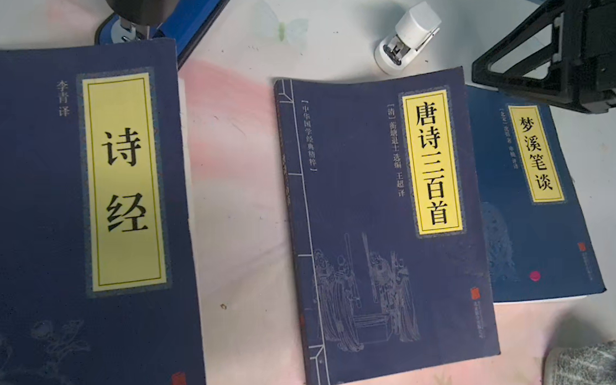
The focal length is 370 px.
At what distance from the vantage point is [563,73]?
233mm

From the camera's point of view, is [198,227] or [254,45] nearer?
[198,227]

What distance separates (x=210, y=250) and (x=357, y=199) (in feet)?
0.302

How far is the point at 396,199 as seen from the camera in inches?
9.38

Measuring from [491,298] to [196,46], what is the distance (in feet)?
0.777

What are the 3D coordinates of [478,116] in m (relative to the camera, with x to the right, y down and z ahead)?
(0.145, -0.059, 0.314)

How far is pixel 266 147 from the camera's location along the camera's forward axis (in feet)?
0.781

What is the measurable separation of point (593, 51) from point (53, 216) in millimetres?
295

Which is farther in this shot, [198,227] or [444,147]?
[444,147]

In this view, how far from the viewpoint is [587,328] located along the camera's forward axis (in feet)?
0.961

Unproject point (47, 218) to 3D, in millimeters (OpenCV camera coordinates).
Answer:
(-108, 11, 166)

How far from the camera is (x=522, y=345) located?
258 millimetres

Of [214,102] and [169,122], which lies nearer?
[169,122]

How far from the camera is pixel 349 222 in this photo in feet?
0.743

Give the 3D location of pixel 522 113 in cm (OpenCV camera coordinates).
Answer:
(19.2, -6.5, 32.6)

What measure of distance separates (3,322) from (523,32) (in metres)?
0.339

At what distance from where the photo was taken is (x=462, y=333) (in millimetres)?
217

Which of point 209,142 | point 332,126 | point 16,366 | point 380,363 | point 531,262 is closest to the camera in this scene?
point 16,366

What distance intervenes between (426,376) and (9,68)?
26.2cm

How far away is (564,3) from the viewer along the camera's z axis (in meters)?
0.237

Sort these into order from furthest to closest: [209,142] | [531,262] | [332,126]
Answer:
[531,262]
[332,126]
[209,142]

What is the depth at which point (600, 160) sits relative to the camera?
1.307 ft

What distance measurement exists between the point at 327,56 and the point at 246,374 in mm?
212
